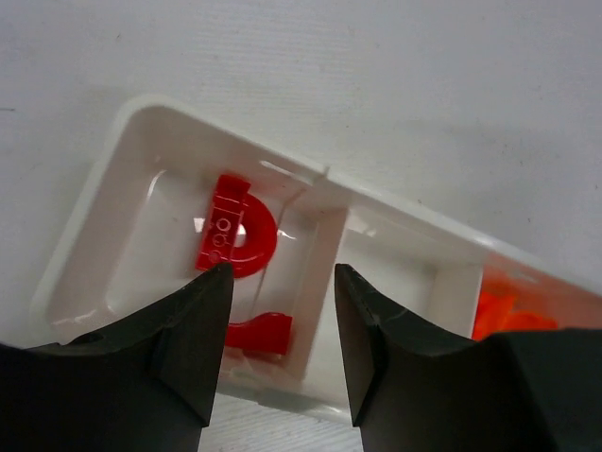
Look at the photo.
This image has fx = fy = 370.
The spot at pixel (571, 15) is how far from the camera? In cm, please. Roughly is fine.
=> 33 cm
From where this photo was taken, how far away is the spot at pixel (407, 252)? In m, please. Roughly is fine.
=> 0.23 m
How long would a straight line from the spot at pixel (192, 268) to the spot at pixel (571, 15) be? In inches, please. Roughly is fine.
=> 15 in
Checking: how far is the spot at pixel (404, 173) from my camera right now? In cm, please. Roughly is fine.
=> 25 cm
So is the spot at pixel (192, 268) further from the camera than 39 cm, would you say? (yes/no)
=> No
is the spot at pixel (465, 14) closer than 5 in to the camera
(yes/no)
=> No
